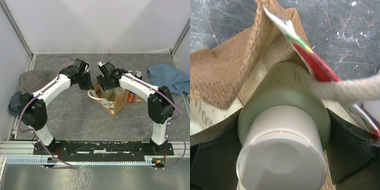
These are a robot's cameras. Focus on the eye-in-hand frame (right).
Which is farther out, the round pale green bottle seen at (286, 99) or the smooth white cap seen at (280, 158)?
It would be the round pale green bottle.
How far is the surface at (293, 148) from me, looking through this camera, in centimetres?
I'd say 7.4 cm.
